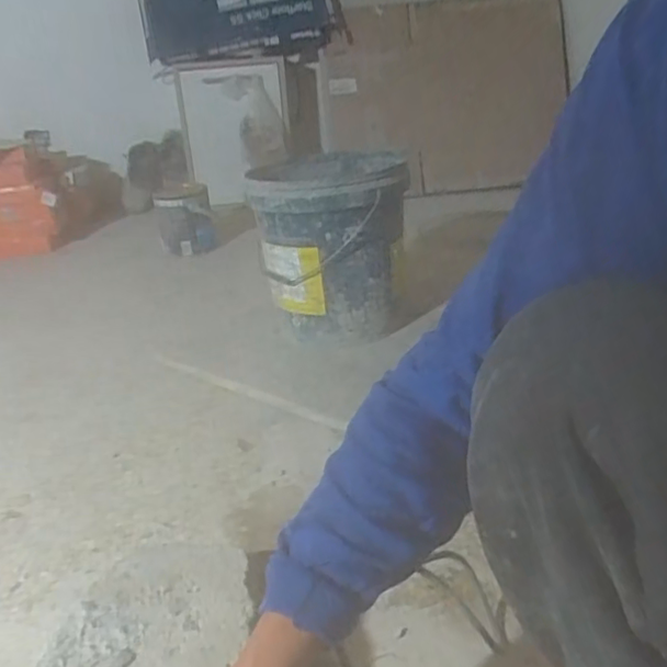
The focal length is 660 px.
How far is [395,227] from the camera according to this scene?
4.062 feet

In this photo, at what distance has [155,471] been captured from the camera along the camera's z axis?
1018 mm

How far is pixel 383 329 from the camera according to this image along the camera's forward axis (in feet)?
4.32

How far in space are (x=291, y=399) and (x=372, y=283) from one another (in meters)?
0.27

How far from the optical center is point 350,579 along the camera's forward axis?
39.4 cm

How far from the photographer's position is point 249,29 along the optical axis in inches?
93.80

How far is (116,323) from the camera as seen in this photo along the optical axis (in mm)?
1565

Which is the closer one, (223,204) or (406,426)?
(406,426)

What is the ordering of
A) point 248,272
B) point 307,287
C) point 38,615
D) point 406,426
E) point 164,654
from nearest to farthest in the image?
point 406,426
point 164,654
point 38,615
point 307,287
point 248,272

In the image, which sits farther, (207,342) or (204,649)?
(207,342)

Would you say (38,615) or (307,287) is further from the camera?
(307,287)

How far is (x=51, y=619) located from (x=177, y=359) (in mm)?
681

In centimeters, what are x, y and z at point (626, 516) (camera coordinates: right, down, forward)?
(12.1, 7.5, 27.2)

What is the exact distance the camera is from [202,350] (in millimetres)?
1389

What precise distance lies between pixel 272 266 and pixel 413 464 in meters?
0.90

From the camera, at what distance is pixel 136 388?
1.29m

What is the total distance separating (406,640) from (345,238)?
27.46 inches

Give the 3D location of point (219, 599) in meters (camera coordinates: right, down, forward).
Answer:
(-0.108, 0.252, 0.627)

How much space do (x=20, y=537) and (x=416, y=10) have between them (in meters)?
2.13

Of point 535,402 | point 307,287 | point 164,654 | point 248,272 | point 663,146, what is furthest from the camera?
point 248,272

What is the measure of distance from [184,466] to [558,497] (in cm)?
82.7

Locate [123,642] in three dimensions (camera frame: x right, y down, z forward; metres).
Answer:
(-0.186, 0.274, 0.586)

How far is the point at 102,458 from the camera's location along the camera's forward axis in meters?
1.05
